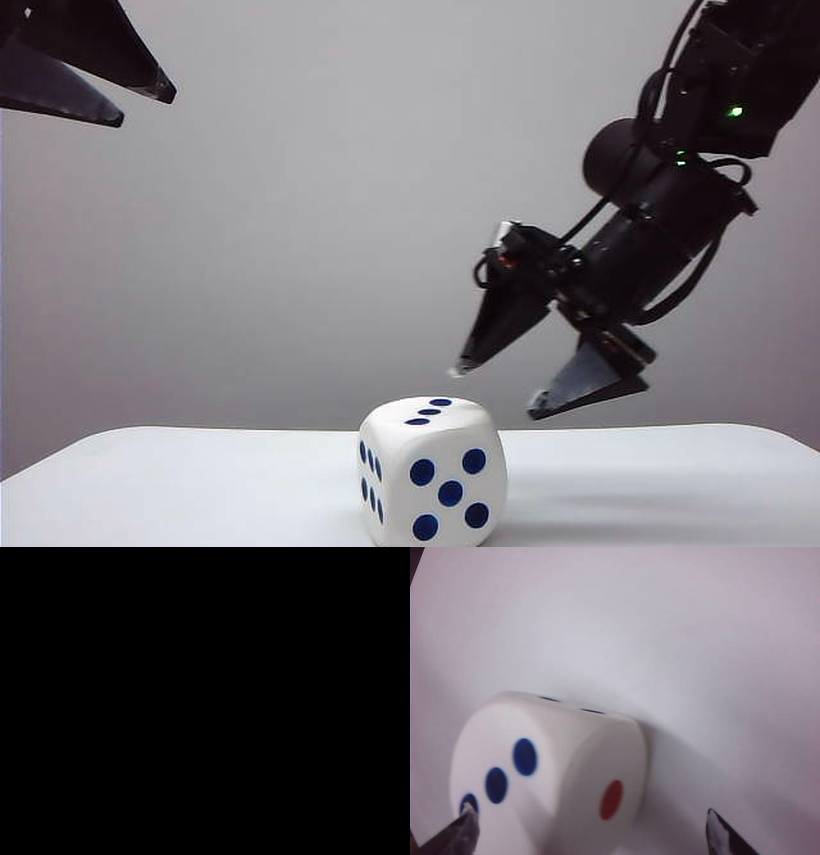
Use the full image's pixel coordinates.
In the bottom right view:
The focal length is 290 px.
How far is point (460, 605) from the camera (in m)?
0.32
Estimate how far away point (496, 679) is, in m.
0.28
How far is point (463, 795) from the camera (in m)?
0.15
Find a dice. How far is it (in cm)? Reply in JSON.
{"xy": [551, 772], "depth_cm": 11.9}
